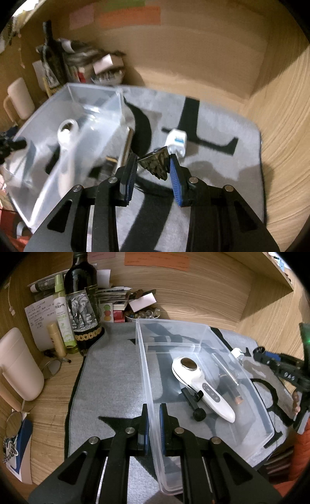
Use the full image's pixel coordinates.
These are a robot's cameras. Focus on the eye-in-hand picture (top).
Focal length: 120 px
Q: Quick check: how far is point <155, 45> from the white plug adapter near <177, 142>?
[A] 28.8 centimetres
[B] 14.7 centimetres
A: A
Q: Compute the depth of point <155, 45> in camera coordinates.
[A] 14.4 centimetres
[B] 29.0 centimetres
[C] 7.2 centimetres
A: B
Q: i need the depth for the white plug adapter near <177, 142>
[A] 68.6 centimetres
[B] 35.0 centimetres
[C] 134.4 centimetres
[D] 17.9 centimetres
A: D
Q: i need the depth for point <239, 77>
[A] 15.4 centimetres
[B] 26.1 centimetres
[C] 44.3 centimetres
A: B
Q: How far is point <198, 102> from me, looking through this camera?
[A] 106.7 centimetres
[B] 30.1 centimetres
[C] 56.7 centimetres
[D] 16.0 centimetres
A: B
